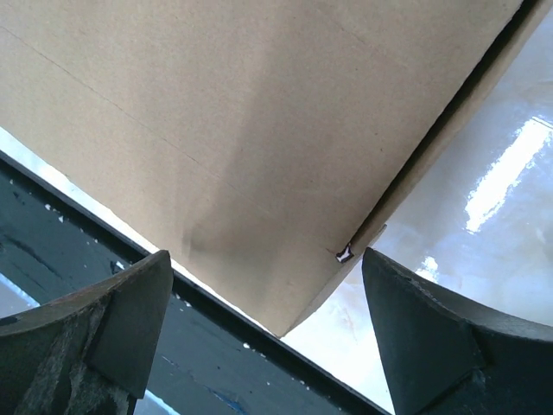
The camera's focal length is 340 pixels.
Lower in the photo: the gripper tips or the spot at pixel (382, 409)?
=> The spot at pixel (382, 409)
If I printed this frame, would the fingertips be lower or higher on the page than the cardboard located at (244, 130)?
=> Lower
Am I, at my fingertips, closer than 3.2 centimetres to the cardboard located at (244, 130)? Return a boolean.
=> False
